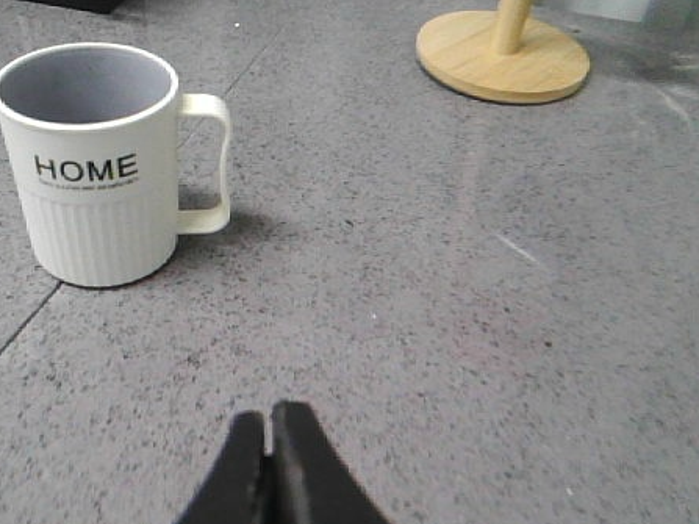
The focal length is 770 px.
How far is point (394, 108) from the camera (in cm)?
53.5
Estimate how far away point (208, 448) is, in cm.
31.6
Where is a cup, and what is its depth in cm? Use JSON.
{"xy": [88, 111], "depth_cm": 39.2}
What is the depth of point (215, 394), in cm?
33.8
